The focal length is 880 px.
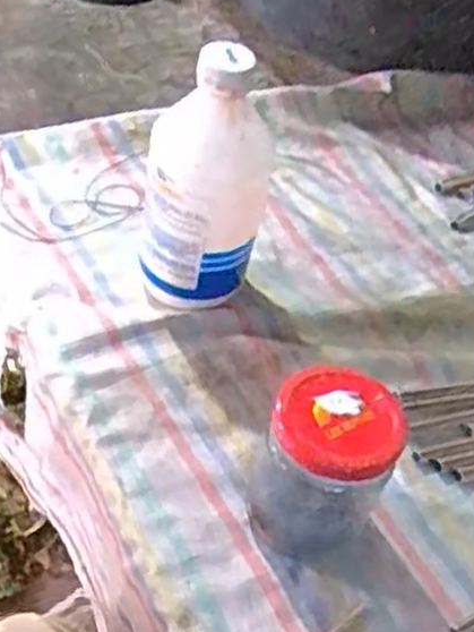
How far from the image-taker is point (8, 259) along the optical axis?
635 mm

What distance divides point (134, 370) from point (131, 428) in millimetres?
45

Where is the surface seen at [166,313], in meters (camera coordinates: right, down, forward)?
(-0.047, -0.001, 0.580)

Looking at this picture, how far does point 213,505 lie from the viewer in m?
0.49

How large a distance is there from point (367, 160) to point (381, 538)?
0.36 meters

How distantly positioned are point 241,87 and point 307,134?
0.895 ft

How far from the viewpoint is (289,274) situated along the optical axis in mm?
637

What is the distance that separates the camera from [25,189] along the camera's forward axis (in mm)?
650

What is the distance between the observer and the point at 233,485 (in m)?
0.50

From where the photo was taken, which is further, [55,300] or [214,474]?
[55,300]

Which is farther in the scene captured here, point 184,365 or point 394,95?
point 394,95

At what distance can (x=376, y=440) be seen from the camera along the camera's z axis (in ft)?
1.39

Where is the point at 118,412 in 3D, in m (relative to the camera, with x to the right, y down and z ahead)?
(-0.072, 0.059, 0.524)

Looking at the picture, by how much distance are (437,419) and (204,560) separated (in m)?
0.18

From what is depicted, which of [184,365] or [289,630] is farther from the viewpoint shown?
[184,365]

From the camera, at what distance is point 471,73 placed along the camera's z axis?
0.78 metres

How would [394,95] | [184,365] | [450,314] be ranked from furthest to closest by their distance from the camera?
[394,95] > [450,314] > [184,365]

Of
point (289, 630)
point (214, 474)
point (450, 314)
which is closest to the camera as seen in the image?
point (289, 630)

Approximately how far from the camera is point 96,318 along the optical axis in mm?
576

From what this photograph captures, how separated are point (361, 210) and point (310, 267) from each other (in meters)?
0.08

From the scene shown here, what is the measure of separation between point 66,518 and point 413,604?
265 millimetres

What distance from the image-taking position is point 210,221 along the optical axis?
52.6cm

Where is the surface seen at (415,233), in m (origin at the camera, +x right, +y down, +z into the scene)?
(0.134, -0.060, 0.687)
